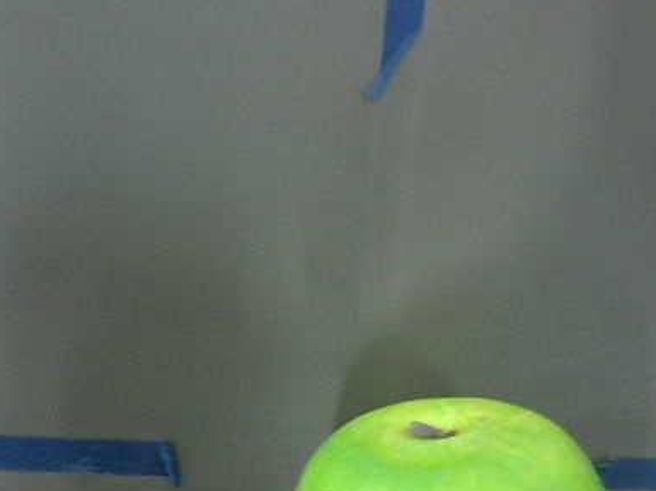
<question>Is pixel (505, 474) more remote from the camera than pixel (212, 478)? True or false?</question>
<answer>false</answer>
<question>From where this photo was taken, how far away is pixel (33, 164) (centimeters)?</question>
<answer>The z-distance from the camera to pixel (33, 164) is 20.4 centimetres.</answer>
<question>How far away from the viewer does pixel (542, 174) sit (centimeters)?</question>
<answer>Looking through the camera, pixel (542, 174) is about 21.0 centimetres away.</answer>
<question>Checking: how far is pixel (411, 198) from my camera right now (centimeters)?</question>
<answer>The picture puts pixel (411, 198) at a depth of 20.9 centimetres.</answer>
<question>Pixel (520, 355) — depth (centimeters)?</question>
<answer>The picture puts pixel (520, 355) at a depth of 21.8 centimetres.</answer>
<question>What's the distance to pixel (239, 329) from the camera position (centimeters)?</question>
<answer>The range from the camera to pixel (239, 329) is 21.3 centimetres.</answer>
